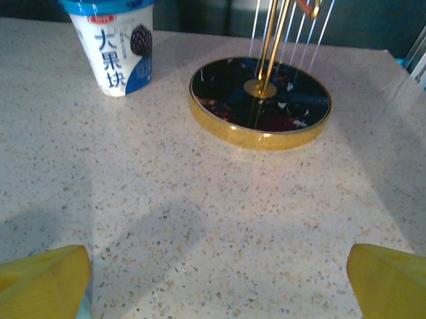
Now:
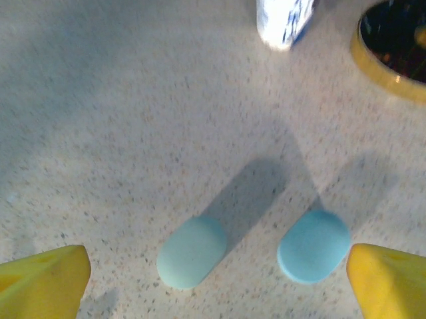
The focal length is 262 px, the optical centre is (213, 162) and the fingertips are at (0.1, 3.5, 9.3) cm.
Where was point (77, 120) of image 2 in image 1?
out of view
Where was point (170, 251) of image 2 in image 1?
out of view
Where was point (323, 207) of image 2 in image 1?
[93, 275]
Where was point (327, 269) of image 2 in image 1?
out of view
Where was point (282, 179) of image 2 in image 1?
[51, 236]
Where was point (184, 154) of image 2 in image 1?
out of view
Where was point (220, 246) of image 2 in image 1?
out of view
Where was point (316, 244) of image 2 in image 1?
out of view
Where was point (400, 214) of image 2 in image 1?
[198, 279]
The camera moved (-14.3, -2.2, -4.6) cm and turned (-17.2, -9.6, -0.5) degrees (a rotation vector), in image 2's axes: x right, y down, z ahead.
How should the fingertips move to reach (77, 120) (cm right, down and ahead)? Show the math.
Same point in image 1: out of view, so can't triangulate
Estimated depth ≈ 28.9 cm
Right of the camera ≈ -15.2 cm
Down from the camera ≈ -4.6 cm
Offset = (right, down, depth) − fingertips = (-15.2, -4.6, 28.9) − (0.1, 3.5, 9.3) = (-15.3, -8.1, 19.6) cm
Would closing now pinch that exact spot? no
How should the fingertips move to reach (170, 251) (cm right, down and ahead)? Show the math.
Same point in image 1: out of view, so can't triangulate
Estimated depth ≈ 20.6 cm
Right of the camera = (x − centre x) × depth / focal length = (170 − 213) × 20.6 / 262 = -3.4 cm
Down from the camera = (y − centre y) × depth / focal length = (251 − 162) × 20.6 / 262 = 7.0 cm
Offset = (right, down, depth) − fingertips = (-3.4, 7.0, 20.6) − (0.1, 3.5, 9.3) = (-3.5, 3.5, 11.3) cm
Would closing now pinch that exact spot? no
